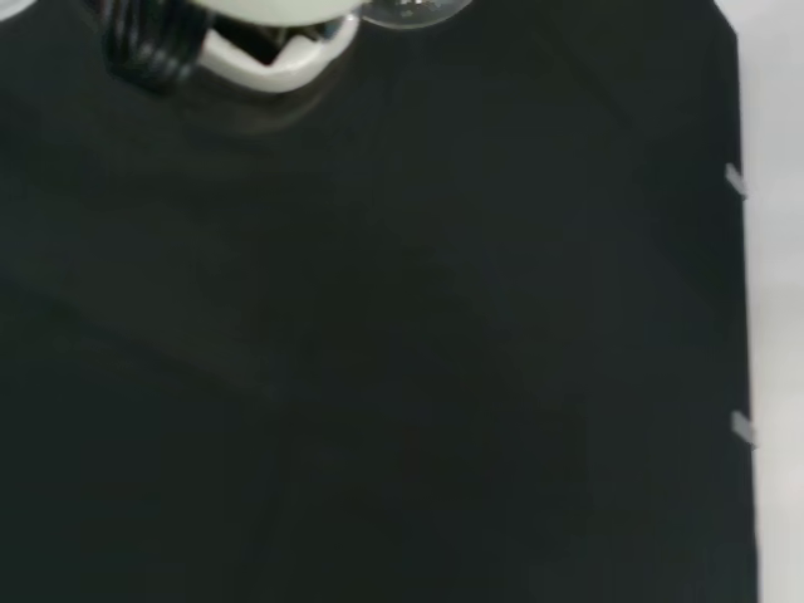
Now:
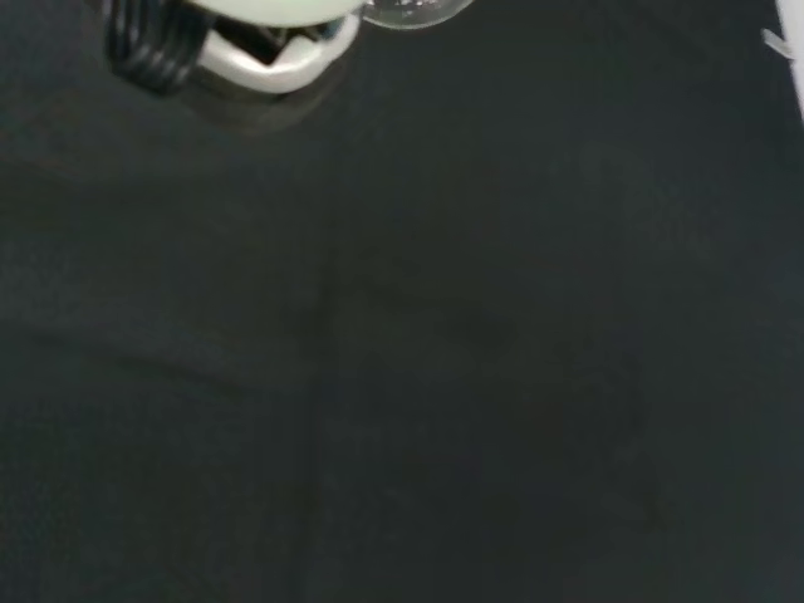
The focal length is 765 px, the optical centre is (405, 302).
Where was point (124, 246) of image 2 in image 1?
[149, 231]
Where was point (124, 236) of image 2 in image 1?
[150, 221]
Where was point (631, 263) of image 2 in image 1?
[583, 347]
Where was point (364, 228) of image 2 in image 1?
[365, 262]
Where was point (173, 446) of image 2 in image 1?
[156, 437]
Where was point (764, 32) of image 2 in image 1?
[724, 163]
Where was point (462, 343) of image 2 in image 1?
[430, 391]
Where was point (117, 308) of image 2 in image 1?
[130, 289]
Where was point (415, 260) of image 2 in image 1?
[403, 303]
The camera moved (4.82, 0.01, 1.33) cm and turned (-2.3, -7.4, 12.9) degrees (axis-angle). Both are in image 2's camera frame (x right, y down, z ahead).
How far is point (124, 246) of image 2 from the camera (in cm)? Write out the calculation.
Same point in image 1: (149, 231)
Lens distortion: small
Without the rotation = (149, 231) rotated by (2.3, 7.4, -12.9) degrees = (241, 249)
Parallax in x = 241 - 124 = 117 px
Pixels from centre = 241 - 405 = -164 px
Depth = (focal length * move right - pixels from centre * move ahead) / parallax = (765 * 4.82 - (-164) * 1.33) / 117 = (3687.3 - (-218.12)) / 117 = 3905.42 / 117 = 33.4 cm
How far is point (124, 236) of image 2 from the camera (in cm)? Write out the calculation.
Same point in image 1: (150, 221)
Lens distortion: small
Without the rotation = (150, 221) rotated by (2.3, 7.4, -12.9) degrees = (240, 240)
Parallax in x = 240 - 124 = 116 px
Pixels from centre = 240 - 405 = -165 px
Depth = (focal length * move right - pixels from centre * move ahead) / parallax = (765 * 4.82 - (-165) * 1.33) / 116 = (3687.3 - (-219.45)) / 116 = 3906.75 / 116 = 33.7 cm
